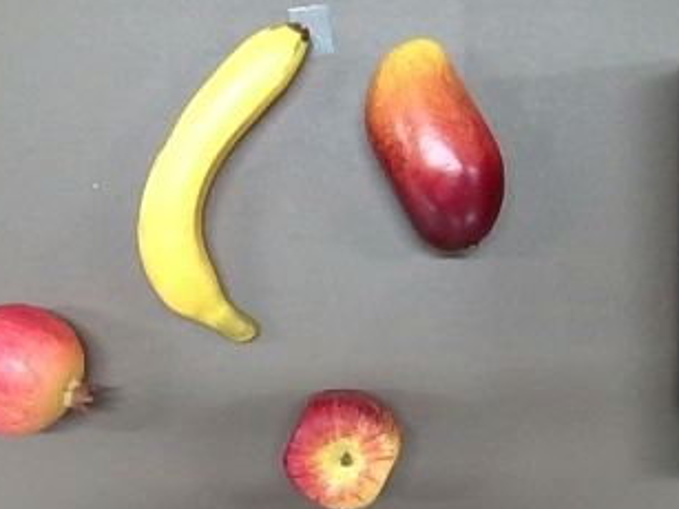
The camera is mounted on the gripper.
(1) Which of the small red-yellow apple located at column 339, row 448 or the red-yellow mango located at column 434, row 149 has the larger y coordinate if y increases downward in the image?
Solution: the small red-yellow apple
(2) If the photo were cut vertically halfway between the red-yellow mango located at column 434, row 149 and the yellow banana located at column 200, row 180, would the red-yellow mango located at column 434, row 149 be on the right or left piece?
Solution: right
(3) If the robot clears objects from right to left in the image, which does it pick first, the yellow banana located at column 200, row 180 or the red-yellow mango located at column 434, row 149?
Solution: the red-yellow mango
